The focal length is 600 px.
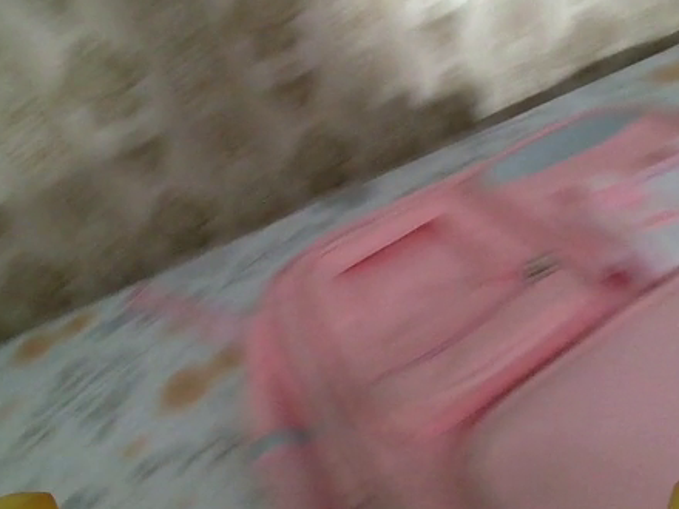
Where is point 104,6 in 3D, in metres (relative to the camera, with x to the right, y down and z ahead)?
(-0.173, -0.182, 0.456)

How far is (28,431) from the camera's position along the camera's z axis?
1.428ft

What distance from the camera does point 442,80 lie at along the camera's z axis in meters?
0.564

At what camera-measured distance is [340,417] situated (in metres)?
0.273

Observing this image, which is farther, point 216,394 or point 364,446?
point 216,394

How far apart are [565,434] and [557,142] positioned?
0.222m

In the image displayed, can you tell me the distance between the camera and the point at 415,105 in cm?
56.9

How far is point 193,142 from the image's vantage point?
52.5cm

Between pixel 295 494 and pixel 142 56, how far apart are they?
360mm

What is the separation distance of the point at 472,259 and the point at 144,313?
12.04 inches

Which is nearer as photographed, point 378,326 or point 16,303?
point 378,326

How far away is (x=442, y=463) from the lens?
0.756ft

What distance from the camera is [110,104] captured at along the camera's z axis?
0.491 meters

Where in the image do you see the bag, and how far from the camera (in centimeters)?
(593, 391), 21.2 centimeters

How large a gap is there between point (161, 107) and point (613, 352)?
0.408 meters

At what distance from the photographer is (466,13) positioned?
1.769ft

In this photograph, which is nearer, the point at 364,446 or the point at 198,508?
the point at 364,446

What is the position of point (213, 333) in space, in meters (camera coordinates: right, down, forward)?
(-0.096, 0.061, 0.458)
